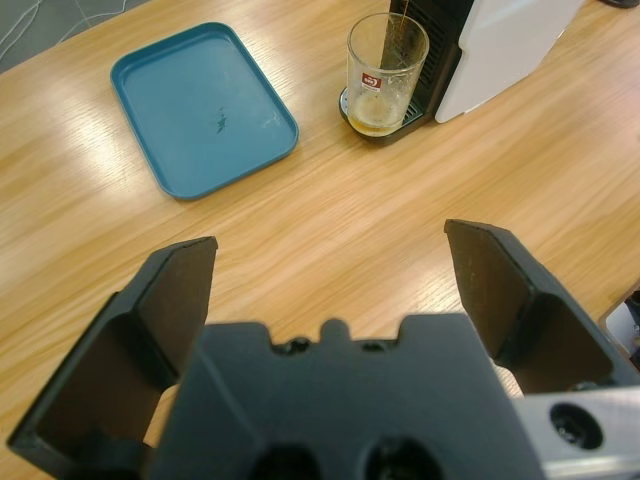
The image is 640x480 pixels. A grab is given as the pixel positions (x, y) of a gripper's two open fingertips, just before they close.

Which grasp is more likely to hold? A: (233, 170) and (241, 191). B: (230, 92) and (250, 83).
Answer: A

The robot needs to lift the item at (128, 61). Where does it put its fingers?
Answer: [[252, 84], [272, 75]]

